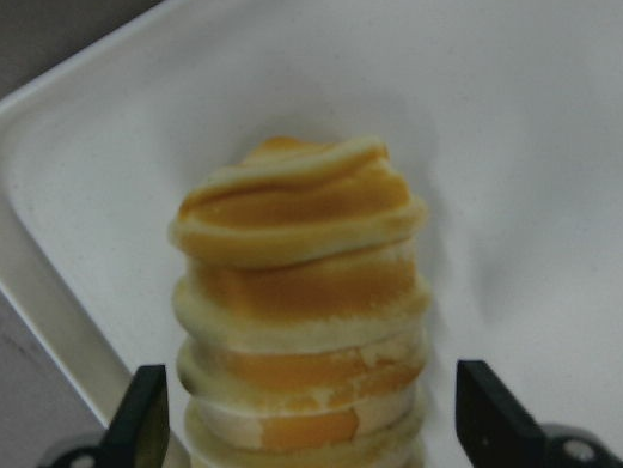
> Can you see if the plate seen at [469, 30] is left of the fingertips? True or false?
False
